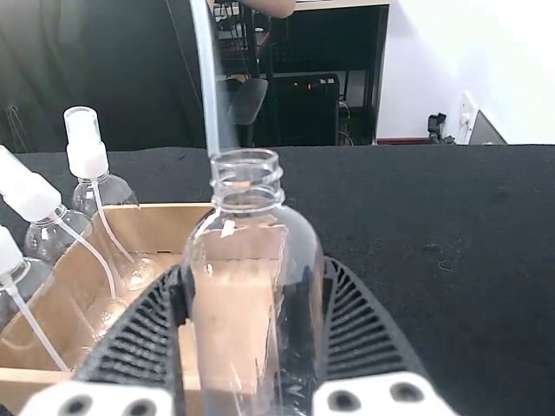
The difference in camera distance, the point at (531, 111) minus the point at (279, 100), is -91.6 cm.
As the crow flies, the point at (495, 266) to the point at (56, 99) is 63.1 cm.
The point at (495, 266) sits 29.0 cm from the camera.
